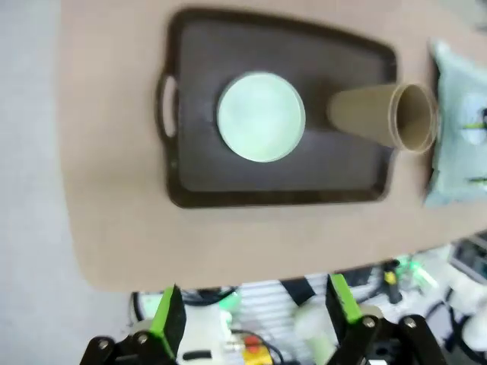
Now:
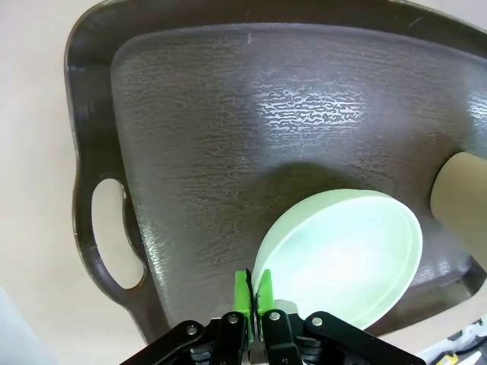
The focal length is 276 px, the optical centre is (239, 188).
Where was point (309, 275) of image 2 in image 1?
[244, 133]
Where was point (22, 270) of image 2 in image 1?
[83, 129]
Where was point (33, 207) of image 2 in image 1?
[110, 88]
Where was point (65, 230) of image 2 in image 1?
[123, 102]
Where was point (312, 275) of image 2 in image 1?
[245, 134]
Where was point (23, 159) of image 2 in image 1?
[114, 63]
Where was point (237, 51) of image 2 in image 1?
[218, 35]
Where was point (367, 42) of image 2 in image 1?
[275, 36]
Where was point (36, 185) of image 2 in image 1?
[116, 77]
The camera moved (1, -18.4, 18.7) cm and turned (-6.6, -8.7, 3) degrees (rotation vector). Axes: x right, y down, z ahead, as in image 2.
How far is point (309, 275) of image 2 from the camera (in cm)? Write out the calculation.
In image 1: (244, 133)
Lens distortion: too large to triangulate
Depth ~ 18.2 cm
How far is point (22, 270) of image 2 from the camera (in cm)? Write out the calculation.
In image 1: (83, 129)
Lens distortion: too large to triangulate
Depth ~ 17.5 cm
